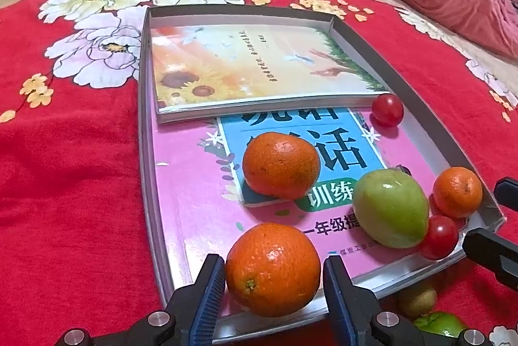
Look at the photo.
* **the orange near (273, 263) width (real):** 0.036m
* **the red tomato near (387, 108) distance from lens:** 0.229m
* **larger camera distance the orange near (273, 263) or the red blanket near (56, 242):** the red blanket
